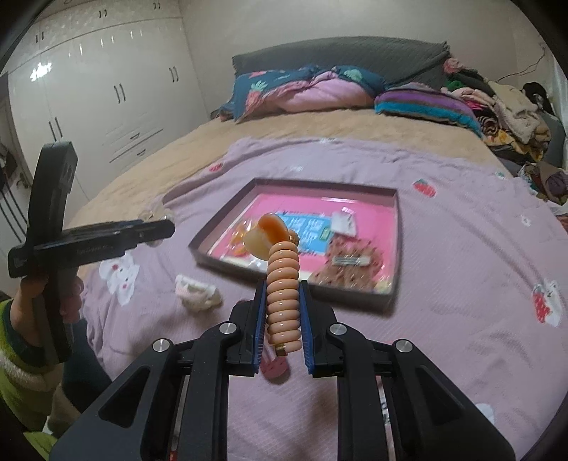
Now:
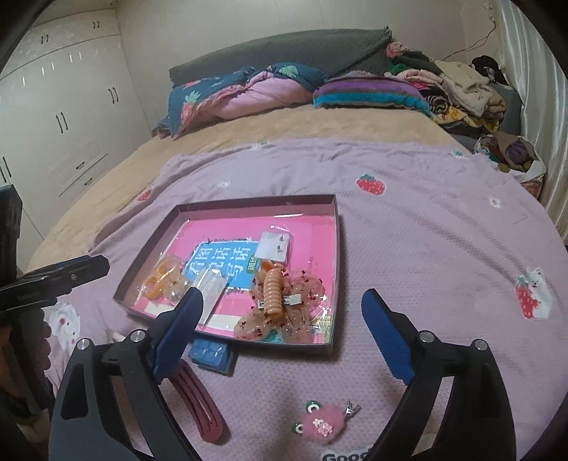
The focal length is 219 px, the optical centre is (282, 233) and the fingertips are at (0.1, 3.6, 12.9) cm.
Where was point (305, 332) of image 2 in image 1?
[370, 287]
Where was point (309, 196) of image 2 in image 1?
[375, 188]
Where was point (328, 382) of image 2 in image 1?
[383, 330]
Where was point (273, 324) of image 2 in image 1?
[343, 279]
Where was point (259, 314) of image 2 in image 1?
[332, 269]
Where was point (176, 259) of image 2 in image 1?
[253, 223]
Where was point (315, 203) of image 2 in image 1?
[379, 194]
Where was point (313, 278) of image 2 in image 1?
[378, 249]
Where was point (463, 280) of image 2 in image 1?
[491, 275]
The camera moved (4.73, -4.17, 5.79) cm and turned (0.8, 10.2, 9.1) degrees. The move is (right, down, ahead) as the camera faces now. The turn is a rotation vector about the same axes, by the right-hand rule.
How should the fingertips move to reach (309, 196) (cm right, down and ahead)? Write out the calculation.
Same point in image 1: (375, 188)
Lens distortion: too large to triangulate
Depth ≈ 33.3 cm
Right of the camera ≈ 4.3 cm
Down from the camera ≈ -5.7 cm
From the fingertips = (right, down, depth) - fingertips = (4.3, -5.7, 33.3) - (0.1, 3.6, 12.9) = (4.2, -9.3, 20.4) cm
Between the fingers? no
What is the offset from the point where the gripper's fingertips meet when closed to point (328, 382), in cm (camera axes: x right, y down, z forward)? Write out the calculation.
Same point in image 1: (383, 330)
Lens distortion: too large to triangulate
Depth ≈ 16.5 cm
Right of the camera ≈ 4.4 cm
Down from the camera ≈ 14.0 cm
From the fingertips = (right, down, depth) - fingertips = (4.4, 14.0, 16.5) - (0.1, 3.6, 12.9) = (4.3, 10.4, 3.6) cm
Between the fingers? no
